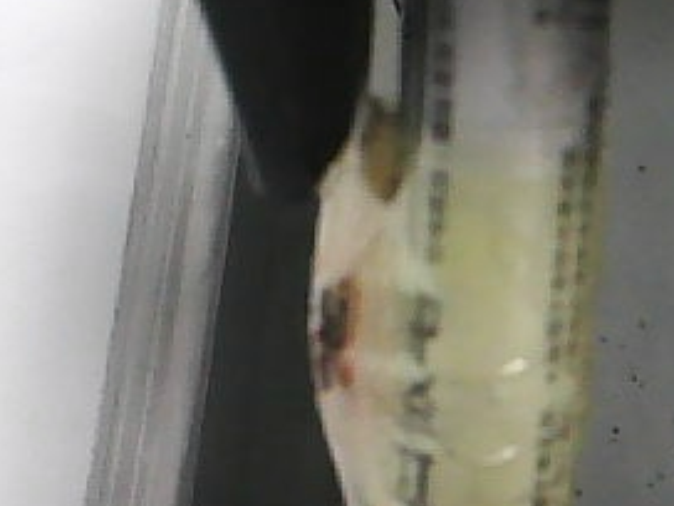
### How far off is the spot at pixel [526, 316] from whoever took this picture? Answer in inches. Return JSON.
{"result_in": 3.7}

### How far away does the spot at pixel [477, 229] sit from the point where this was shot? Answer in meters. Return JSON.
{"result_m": 0.091}

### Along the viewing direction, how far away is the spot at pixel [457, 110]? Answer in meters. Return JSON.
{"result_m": 0.089}

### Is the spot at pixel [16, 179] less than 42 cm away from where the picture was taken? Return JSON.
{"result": true}

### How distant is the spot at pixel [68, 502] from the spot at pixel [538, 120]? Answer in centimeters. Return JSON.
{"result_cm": 17.9}

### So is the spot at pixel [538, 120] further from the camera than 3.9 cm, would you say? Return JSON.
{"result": true}

